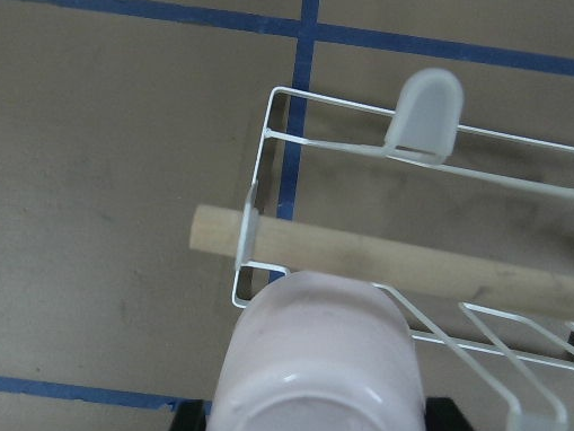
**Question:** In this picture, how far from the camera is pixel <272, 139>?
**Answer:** 315 mm.

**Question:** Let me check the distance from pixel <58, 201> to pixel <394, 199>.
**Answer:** My estimate is 206 mm.

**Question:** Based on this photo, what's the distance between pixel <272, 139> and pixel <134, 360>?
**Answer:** Roughly 164 mm in a straight line.

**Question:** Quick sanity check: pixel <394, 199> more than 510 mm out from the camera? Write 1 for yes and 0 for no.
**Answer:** 0

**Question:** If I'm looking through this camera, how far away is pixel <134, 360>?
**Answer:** About 327 mm.

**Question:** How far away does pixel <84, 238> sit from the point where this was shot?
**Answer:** The camera is 319 mm from pixel <84, 238>.

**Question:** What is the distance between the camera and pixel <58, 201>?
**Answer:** Roughly 317 mm from the viewpoint.

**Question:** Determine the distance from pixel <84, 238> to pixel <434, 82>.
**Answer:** Somewhere around 239 mm.

